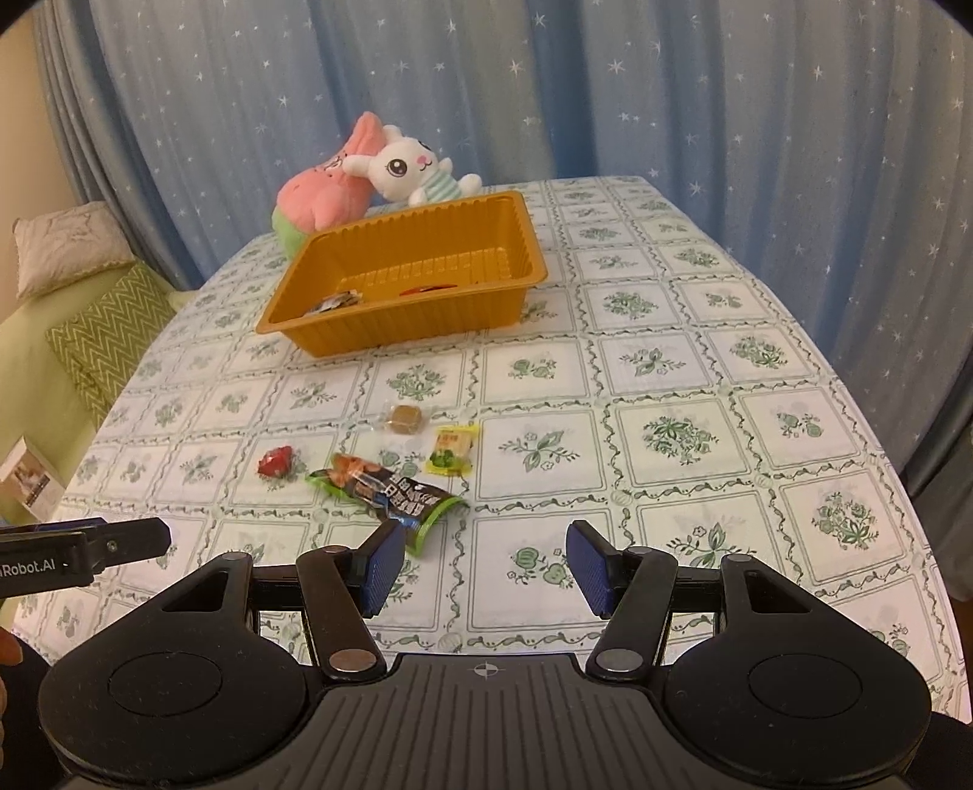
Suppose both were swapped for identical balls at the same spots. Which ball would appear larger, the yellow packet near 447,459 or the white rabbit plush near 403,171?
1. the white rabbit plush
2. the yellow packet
2
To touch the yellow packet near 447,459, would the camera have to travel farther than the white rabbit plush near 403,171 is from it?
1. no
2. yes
1
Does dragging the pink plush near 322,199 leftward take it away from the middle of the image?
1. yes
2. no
1
